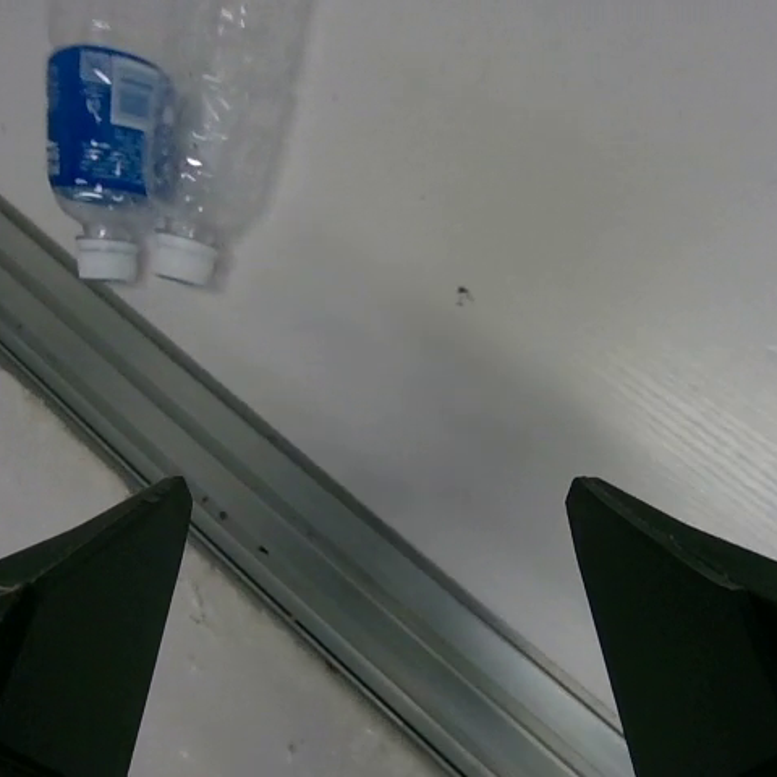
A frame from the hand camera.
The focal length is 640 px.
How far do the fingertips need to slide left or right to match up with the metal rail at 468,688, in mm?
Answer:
right 43 millimetres
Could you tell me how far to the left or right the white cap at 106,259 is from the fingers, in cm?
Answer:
left 14.6 centimetres
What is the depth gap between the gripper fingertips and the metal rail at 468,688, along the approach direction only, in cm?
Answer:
1.6 centimetres
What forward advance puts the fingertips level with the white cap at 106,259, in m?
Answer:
0.199 metres
